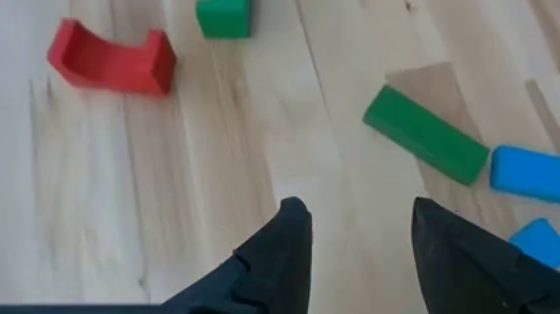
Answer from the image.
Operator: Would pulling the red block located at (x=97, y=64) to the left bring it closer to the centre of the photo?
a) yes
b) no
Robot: b
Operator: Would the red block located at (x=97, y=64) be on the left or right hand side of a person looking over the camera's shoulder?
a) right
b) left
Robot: b
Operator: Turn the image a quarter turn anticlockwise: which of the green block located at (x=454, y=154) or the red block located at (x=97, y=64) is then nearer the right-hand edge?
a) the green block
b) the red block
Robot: a
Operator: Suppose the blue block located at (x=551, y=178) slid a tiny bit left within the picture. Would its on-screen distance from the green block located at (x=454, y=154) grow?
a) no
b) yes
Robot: a
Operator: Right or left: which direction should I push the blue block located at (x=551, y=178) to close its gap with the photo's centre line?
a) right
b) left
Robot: b
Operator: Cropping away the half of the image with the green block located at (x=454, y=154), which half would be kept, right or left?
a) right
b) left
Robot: b
